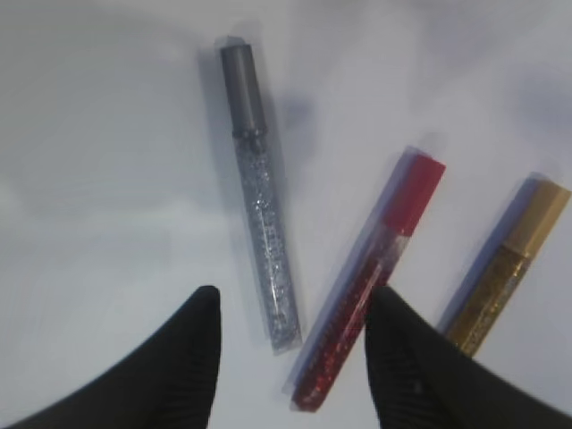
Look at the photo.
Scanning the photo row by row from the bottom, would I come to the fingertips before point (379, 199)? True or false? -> True.
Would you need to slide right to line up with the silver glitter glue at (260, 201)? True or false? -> false
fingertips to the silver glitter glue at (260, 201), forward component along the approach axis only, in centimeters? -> About 6.4 cm.
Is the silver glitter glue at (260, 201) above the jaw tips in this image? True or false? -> True.
